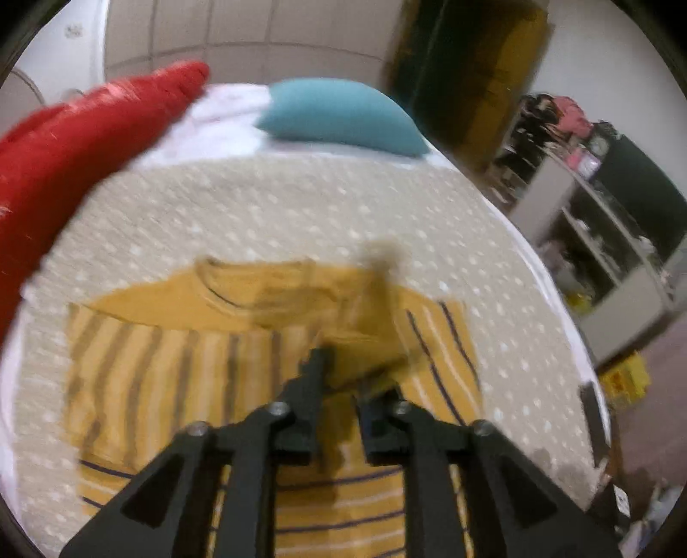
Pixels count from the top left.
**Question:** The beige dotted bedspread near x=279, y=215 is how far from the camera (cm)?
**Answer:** roughly 36.5 cm

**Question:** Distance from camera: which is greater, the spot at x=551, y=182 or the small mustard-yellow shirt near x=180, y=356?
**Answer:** the spot at x=551, y=182

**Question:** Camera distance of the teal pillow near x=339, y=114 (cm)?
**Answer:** roughly 53.9 cm

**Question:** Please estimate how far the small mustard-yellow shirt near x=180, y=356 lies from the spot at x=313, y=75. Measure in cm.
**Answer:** roughly 215.7 cm

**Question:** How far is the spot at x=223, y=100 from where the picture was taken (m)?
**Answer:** roughly 0.731 m

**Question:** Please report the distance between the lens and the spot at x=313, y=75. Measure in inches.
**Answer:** roughly 60.6 in

